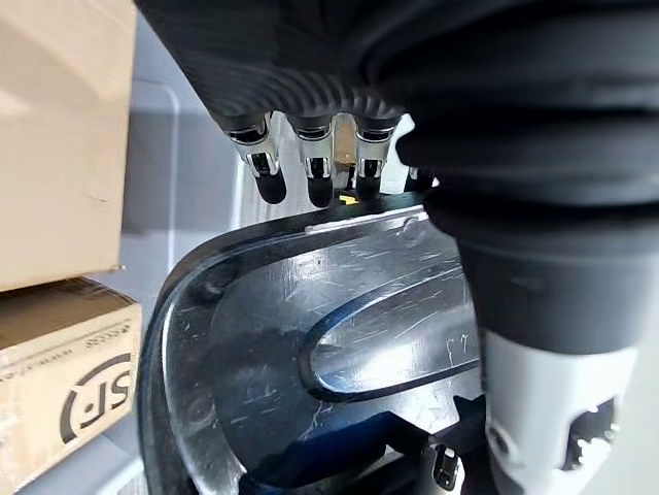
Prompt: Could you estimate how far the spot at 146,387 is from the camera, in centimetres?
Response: It's 12.5 centimetres away.

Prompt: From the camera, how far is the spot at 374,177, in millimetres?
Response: Close to 154 millimetres.

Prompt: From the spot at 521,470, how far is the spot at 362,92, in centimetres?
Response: Around 8.9 centimetres.

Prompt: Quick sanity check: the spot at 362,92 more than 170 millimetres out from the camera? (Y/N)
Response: N

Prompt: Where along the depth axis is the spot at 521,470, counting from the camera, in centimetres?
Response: 6.8 centimetres.

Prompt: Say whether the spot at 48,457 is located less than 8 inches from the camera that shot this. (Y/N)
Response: N

